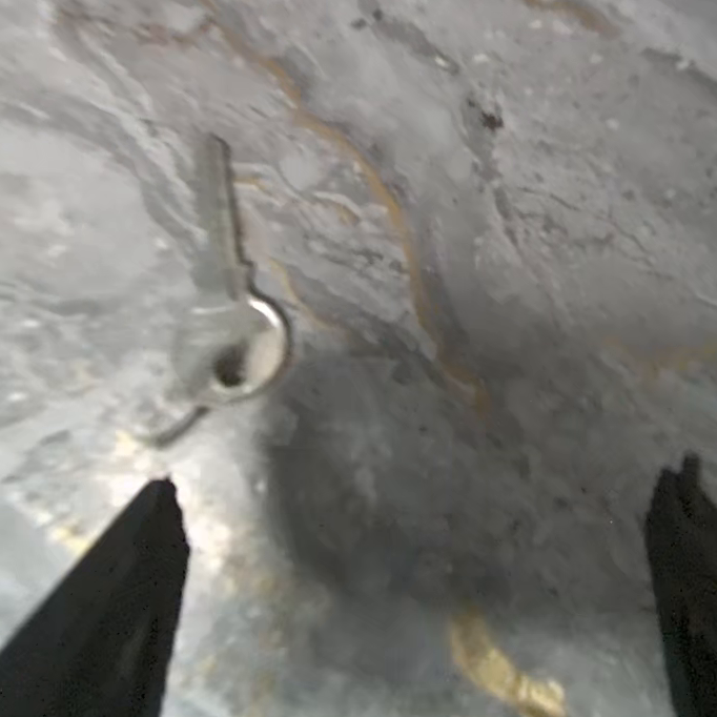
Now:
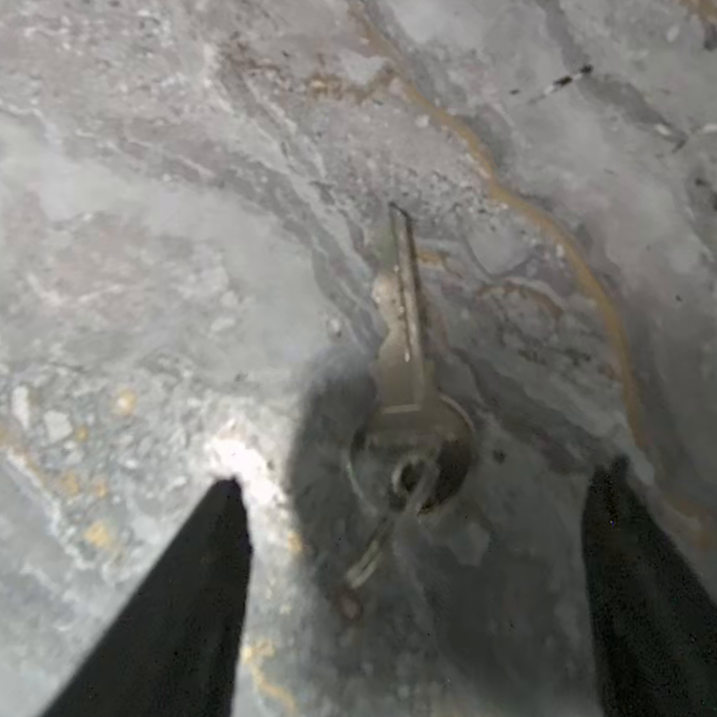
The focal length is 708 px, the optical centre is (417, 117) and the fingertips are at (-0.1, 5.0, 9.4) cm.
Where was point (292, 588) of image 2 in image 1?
[120, 480]
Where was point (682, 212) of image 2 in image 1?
[457, 129]
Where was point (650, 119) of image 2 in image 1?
[430, 53]
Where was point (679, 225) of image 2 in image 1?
[455, 140]
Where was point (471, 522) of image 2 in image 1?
[283, 406]
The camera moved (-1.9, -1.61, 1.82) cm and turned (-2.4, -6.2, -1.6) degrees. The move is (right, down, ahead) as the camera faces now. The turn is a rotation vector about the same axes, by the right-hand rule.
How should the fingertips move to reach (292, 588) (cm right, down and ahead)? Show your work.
Same point in image 1: (120, 480)
Lens distortion: small
With the camera's turn undone = (120, 480) rotated by (2.4, 6.2, 1.6) degrees = (202, 424)
Parallax in y = 424 - 588 = -164 px
Pixels from centre = 424 - 117 = 307 px
Depth = (focal length * move down - pixels from centre * move ahead) / parallax = (708 * (-1.61) - 307 * 1.82) / (-164) = (-1139.88 - 558.74) / (-164) = -1698.62 / (-164) = 10.4 cm
Right of the camera: about -1.8 cm
Down from the camera: about 6.5 cm
Offset = (right, down, depth) - fingertips = (-1.8, 6.5, 10.4) - (-0.1, 5.0, 9.4) = (-1.7, 1.5, 1.0) cm
Between the fingers? maybe
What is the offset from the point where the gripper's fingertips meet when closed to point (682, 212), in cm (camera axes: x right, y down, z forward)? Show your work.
Same point in image 1: (457, 129)
Lens distortion: small
With the camera's turn undone = (457, 129) rotated by (2.4, 6.2, 1.6) degrees = (535, 101)
Parallax in x = 535 - 682 = -147 px
Pixels from centre = 535 - 417 = 118 px
Depth = (focal length * move right - pixels from centre * move ahead) / parallax = (708 * (-1.9) - 118 * 1.82) / (-147) = (-1345.2 - 214.76) / (-147) = -1559.96 / (-147) = 10.6 cm
Right of the camera = (x - centre x) * depth / focal length = (682 - 417) * 10.6 / 708 = 4.0 cm
Down from the camera = (y - centre y) * depth / focal length = (212 - 117) * 10.6 / 708 = 1.4 cm
Offset = (right, down, depth) - fingertips = (4.0, 1.4, 10.6) - (-0.1, 5.0, 9.4) = (4.1, -3.6, 1.2) cm
Between the fingers? no
